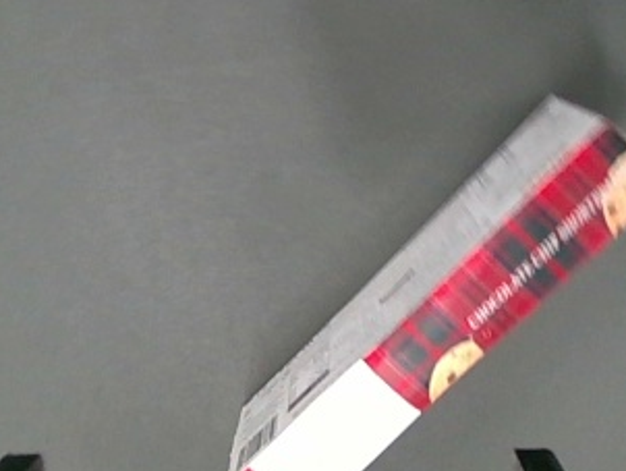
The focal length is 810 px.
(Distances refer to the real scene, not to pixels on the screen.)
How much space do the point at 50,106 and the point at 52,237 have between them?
70 mm

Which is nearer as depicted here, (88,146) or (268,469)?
(268,469)

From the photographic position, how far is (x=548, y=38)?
39.9 centimetres

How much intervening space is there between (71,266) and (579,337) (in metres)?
0.282

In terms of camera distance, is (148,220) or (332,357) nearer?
(332,357)

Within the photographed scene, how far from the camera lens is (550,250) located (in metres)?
0.328

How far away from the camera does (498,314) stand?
0.335m

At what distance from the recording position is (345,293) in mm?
437

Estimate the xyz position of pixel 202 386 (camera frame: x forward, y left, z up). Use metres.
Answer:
(0.454, 0.062, -0.084)

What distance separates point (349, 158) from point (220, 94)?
0.244 feet

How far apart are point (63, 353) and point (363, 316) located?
17.4cm

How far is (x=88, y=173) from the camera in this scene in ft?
1.377

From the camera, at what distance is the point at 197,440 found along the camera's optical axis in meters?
0.463

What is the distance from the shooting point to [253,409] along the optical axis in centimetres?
42.8

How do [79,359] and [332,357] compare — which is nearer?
[332,357]

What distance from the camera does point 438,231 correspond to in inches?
15.55

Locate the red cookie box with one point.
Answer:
(448, 314)

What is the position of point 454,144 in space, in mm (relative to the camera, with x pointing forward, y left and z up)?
(417, -74, 48)
